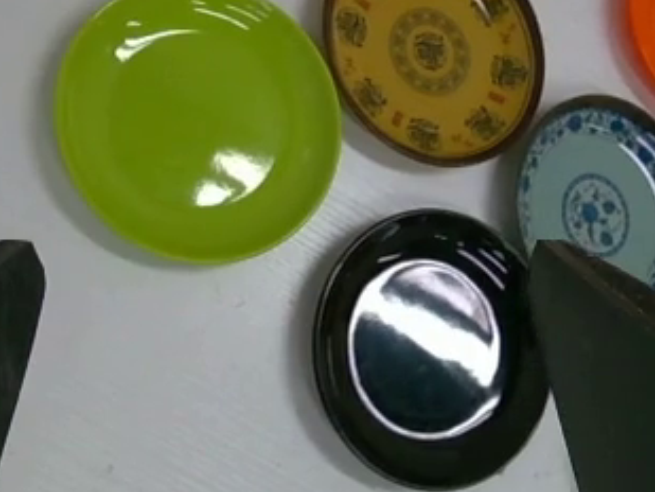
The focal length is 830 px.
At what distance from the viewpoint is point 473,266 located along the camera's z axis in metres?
0.485

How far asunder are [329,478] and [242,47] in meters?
0.233

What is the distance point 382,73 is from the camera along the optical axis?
0.479 meters

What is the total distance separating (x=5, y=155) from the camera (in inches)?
15.46

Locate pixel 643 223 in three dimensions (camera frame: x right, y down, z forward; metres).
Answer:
(0.207, -0.015, 0.547)

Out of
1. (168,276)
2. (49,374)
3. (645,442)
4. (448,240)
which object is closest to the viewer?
(645,442)

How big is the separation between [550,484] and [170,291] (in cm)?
25.1

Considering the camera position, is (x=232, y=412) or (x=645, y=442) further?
(x=232, y=412)

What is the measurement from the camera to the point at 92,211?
15.95 inches

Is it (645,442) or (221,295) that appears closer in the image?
(645,442)

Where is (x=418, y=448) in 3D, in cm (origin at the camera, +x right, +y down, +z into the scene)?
(4.9, 10.8, 45.7)

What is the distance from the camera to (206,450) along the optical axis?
0.420 m

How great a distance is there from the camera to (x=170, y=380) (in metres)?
0.416

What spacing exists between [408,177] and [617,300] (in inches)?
14.64

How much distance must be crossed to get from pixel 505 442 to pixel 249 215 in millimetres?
191

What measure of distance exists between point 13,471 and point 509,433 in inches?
10.28

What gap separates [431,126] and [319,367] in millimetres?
158

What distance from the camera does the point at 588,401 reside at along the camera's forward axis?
0.126m

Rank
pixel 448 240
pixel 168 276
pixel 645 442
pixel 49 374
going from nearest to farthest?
pixel 645 442
pixel 49 374
pixel 168 276
pixel 448 240

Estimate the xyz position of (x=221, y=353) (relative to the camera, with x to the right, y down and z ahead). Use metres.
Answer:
(-0.054, 0.054, 0.427)

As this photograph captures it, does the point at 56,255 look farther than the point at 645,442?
Yes

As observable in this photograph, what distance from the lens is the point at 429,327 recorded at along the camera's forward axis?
47.3 centimetres

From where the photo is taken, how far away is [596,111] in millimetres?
534
